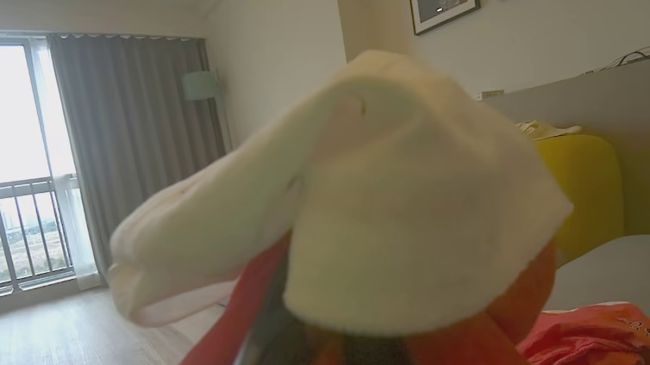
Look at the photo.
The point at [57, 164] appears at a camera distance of 3.18 m.
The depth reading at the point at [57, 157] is 3.18 m.
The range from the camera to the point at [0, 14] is 2.85 m.
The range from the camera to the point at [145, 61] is 3.48 m.
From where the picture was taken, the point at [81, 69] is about 3.21 m away.
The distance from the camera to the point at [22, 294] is 2.98 m.
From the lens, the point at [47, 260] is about 3.20 m away.
